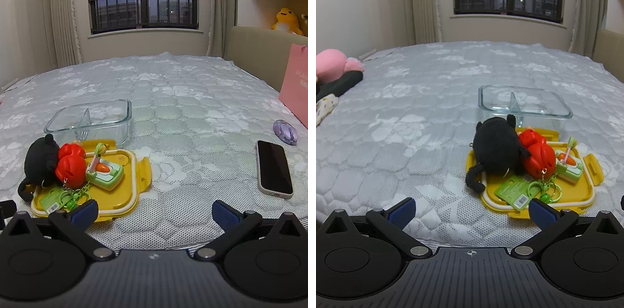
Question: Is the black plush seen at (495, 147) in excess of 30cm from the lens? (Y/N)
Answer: N

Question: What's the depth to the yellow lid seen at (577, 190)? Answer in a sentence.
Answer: From where the picture was taken, the yellow lid seen at (577, 190) is about 24.0cm away.

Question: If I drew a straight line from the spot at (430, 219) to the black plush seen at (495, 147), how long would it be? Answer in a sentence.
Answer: The direct distance between the spot at (430, 219) and the black plush seen at (495, 147) works out to 13.2cm.

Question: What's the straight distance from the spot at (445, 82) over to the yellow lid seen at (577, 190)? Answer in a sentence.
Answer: The distance of the spot at (445, 82) from the yellow lid seen at (577, 190) is about 49.9cm.

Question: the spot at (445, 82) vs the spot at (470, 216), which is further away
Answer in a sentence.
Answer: Between the spot at (445, 82) and the spot at (470, 216), the object deeper in the scene is the spot at (445, 82).

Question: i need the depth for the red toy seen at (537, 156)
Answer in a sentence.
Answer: The distance between the lens and the red toy seen at (537, 156) is 23.5cm.

